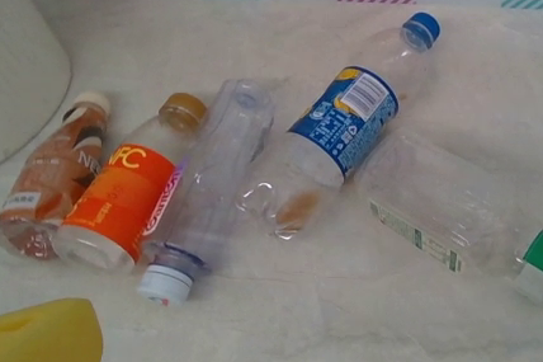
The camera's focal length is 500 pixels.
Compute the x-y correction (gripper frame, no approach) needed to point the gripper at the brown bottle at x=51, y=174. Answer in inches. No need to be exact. 9 left, 5 down
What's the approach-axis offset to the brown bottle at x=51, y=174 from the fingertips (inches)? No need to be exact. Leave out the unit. 10
